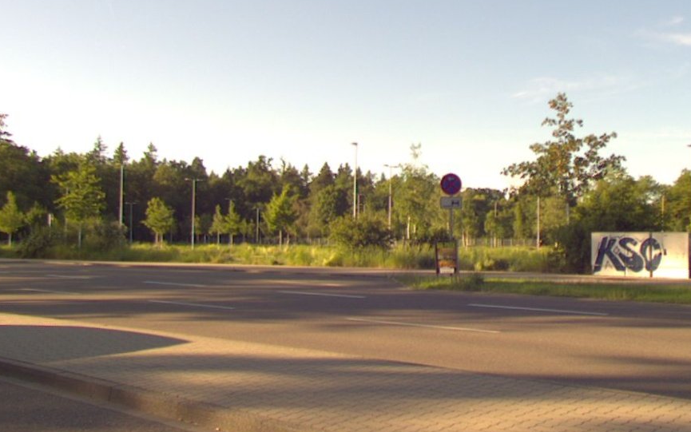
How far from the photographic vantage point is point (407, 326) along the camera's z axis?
12399mm

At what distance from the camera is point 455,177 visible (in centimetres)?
2163

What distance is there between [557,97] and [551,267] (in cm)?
599

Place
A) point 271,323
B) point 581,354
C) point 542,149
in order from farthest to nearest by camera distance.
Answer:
point 542,149 > point 271,323 > point 581,354

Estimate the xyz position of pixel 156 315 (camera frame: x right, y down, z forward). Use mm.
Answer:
(-3408, 1760, 14624)

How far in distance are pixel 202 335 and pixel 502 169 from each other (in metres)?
19.6

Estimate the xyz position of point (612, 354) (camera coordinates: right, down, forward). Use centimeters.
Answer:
(309, 156, 908)

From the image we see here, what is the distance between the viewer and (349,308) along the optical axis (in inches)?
616

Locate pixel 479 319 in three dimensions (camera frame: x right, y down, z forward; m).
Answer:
(2.27, 1.70, 13.32)

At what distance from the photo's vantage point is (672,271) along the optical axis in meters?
24.3

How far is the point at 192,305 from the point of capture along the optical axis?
1694 centimetres

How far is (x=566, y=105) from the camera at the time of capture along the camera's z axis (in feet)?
92.1

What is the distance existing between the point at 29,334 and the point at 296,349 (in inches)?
144

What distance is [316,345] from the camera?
402 inches

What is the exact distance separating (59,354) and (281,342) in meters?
2.87

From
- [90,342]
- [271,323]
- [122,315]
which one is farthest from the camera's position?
[122,315]

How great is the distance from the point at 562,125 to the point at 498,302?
13.4 meters

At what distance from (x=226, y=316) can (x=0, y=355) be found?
5.94 m

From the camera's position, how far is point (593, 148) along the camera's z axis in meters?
28.6

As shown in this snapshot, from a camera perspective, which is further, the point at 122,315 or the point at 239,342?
the point at 122,315

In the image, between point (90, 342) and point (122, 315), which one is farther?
point (122, 315)

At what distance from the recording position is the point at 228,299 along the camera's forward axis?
18.0 m

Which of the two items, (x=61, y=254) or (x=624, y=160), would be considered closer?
(x=624, y=160)
